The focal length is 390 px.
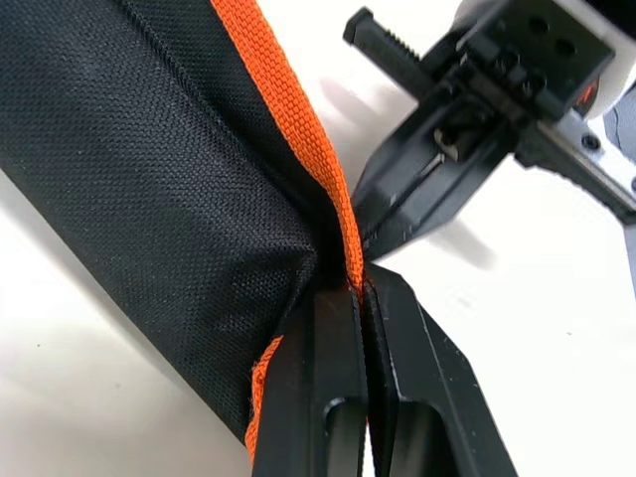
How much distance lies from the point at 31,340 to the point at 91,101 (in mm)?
59

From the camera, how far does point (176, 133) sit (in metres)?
0.088

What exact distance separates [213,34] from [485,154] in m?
0.085

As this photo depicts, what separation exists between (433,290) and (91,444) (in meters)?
0.107

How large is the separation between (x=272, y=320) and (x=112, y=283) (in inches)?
1.59

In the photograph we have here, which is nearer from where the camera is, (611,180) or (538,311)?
(611,180)

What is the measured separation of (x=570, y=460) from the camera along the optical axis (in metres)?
0.127

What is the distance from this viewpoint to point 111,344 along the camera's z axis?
9.8 cm

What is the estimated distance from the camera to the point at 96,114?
0.084 metres

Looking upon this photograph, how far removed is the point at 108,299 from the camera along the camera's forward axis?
0.331 ft

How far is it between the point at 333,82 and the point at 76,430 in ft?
0.482

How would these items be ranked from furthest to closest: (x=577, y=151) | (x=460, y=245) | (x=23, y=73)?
(x=460, y=245) > (x=577, y=151) > (x=23, y=73)

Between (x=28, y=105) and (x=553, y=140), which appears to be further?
(x=553, y=140)

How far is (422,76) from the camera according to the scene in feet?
0.461

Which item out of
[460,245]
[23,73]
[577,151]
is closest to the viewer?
[23,73]

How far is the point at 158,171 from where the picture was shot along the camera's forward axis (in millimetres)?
86

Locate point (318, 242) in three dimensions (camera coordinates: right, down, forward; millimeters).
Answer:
(0, 2, 95)

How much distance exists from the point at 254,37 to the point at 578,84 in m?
0.093

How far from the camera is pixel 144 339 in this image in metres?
0.100

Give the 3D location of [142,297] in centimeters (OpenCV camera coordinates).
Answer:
(-4.1, 1.4, 9.1)

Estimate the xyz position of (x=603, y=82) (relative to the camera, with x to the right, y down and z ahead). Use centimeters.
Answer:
(9.4, -5.0, 12.7)

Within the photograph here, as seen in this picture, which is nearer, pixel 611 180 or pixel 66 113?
pixel 66 113

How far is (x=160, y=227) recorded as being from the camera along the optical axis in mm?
87
